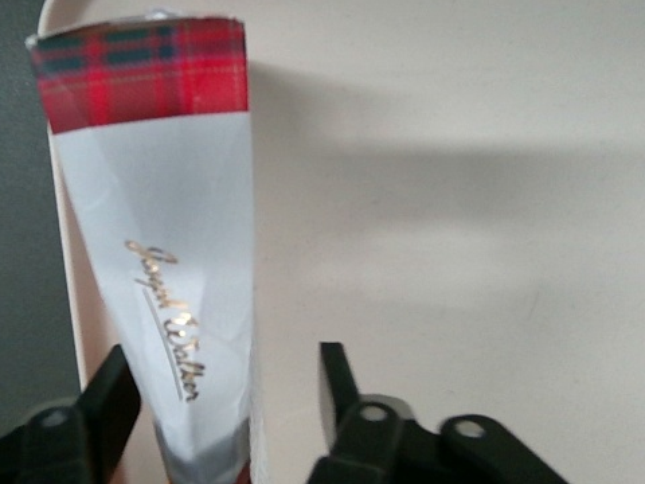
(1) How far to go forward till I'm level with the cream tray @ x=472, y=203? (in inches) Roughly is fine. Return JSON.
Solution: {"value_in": 2}
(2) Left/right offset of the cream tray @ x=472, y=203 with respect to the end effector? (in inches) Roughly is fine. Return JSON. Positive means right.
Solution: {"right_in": 4}
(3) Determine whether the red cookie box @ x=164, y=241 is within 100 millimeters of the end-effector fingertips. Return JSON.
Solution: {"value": true}
